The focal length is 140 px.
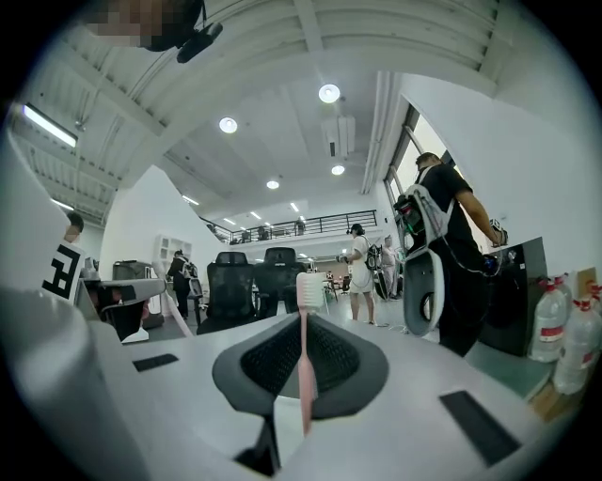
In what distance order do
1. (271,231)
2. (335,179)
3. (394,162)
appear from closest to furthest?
(394,162) < (335,179) < (271,231)

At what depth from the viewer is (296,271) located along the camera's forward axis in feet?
4.421

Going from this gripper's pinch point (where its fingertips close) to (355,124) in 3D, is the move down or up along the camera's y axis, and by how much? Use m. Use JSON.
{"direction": "up", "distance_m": 3.745}

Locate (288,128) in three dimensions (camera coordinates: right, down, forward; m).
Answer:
(-0.537, -3.847, 3.983)

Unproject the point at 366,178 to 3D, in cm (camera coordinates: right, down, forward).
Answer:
(261.8, -269.1, 541.0)

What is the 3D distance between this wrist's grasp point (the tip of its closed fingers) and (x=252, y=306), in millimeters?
1504

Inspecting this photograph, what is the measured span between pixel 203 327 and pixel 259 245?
605.6cm

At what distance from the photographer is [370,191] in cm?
616.5

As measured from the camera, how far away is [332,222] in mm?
6465

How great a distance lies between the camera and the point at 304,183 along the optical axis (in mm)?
6617

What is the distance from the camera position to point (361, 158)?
4.904 m

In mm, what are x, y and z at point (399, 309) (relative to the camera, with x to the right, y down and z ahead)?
(1965, 1389, 2452)

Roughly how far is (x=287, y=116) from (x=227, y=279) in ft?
16.060

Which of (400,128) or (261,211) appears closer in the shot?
(400,128)

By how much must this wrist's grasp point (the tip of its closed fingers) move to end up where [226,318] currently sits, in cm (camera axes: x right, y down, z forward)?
(-73.7, 67.7, 105.0)

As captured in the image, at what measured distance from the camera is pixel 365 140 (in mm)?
4126

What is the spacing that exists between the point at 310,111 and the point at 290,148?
5.399 ft

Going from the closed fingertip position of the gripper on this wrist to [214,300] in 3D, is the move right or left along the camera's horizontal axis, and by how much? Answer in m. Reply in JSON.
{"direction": "left", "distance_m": 0.881}

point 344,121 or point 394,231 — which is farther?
point 394,231

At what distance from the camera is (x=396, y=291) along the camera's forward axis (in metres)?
3.812

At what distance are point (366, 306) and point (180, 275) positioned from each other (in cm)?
432.5

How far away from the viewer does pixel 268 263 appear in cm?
132.3

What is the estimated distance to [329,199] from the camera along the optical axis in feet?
21.890

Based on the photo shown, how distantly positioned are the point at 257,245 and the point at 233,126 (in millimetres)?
5022

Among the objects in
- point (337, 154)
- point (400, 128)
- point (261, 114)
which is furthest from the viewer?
point (337, 154)

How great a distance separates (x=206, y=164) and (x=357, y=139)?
6.143 metres
